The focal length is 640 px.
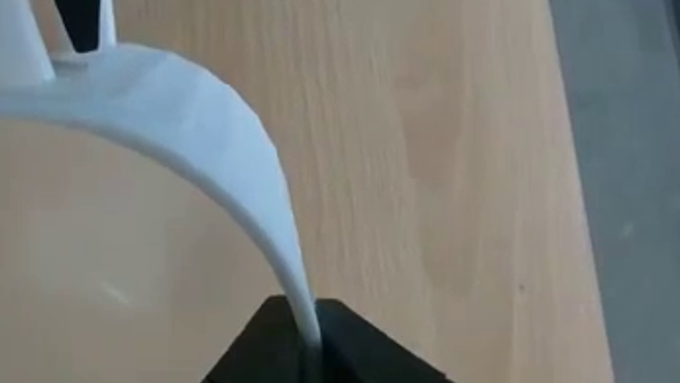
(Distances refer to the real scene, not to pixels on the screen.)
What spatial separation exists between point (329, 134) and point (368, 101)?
23 millimetres

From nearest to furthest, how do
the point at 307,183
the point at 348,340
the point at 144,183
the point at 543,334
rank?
the point at 348,340 < the point at 144,183 < the point at 307,183 < the point at 543,334

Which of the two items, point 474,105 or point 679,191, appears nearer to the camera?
point 474,105

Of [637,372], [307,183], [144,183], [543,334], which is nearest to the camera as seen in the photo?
[144,183]

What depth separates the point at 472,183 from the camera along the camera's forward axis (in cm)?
28.1

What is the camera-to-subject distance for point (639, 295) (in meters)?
1.509

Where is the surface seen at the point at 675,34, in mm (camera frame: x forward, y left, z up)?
(1623, -779, 368)

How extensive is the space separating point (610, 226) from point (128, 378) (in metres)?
1.505

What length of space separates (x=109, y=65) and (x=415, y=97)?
0.594 ft

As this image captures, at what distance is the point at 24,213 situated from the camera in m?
0.132

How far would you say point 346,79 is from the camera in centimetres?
26.6

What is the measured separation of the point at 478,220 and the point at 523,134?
0.045m

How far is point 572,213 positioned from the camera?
0.297 m

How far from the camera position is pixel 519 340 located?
0.920ft

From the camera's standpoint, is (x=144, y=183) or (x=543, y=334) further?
(x=543, y=334)

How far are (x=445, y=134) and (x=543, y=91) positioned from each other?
53mm

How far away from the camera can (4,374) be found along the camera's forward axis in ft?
0.425

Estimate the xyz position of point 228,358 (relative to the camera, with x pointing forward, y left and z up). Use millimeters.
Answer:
(78, 14, -21)

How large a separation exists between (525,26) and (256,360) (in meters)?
0.257

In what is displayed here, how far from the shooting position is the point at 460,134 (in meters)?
0.282

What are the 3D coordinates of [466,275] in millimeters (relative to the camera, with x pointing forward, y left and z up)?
(275, -52, -36)

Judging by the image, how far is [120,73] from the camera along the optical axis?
0.359 ft

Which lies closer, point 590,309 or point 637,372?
point 590,309
